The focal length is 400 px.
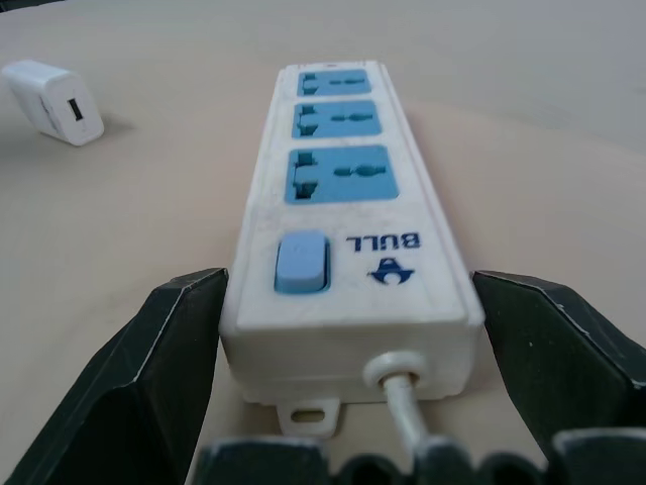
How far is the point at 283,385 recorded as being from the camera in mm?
90

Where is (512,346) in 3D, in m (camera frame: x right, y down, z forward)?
(0.040, 0.021, 0.082)

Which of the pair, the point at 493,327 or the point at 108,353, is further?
the point at 493,327

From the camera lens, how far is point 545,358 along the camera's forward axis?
7.2 cm

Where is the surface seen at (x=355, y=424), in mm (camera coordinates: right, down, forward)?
(10, 45, 98)

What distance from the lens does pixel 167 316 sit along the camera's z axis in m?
0.068

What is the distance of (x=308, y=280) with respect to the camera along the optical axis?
8.5cm

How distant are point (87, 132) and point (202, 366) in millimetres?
195

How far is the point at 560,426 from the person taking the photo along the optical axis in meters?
0.069

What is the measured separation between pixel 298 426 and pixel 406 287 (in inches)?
1.70

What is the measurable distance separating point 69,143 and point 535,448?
25.3 centimetres

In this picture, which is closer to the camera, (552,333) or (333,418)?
(552,333)

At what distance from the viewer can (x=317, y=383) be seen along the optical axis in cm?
9.0

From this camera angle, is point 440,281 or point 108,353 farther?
point 440,281

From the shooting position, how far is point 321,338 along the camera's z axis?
0.082 metres

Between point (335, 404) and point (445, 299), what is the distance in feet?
0.121

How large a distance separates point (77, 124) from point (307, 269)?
0.194m

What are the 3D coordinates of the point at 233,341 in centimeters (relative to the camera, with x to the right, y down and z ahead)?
(-1.7, 2.0, 8.1)

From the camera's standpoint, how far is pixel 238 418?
100mm

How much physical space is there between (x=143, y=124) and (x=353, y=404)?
8.07 inches

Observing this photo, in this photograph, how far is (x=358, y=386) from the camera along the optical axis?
0.092 metres
